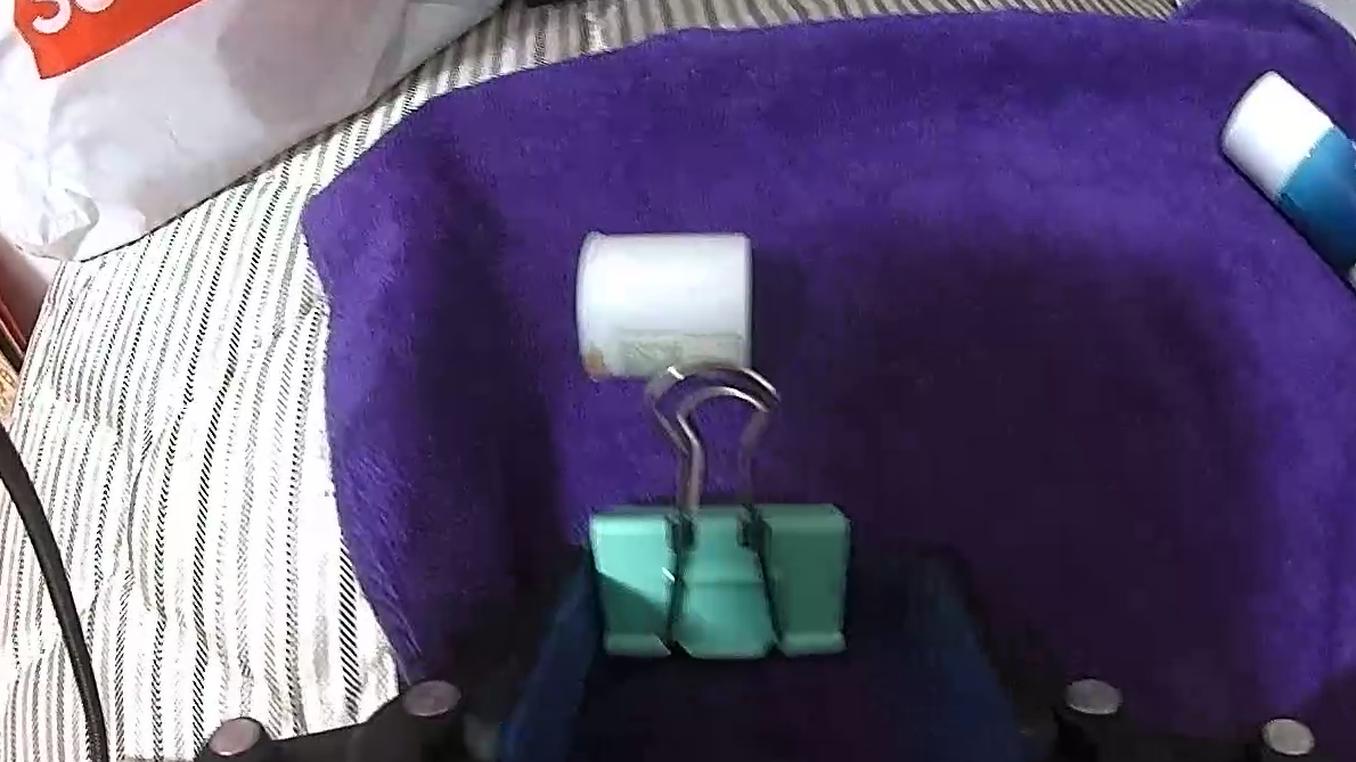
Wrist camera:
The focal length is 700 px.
To push the purple towel located at column 1046, row 345 off the nearer of the photo's left and right edges, which side of it do I poke, left or right? -> left
If the photo were read like a map with north at the top, which of the teal binder clip or the small white cylinder located at column 654, row 298 would be further north? -> the small white cylinder
If you cropped rows off the top of the photo one at a time, which of the small white cylinder located at column 654, row 298 or the teal binder clip would disappear first? -> the small white cylinder
If the purple towel located at column 1046, row 345 were pushed a little toward the right edge of the frame, would it get farther from the centre? -> yes
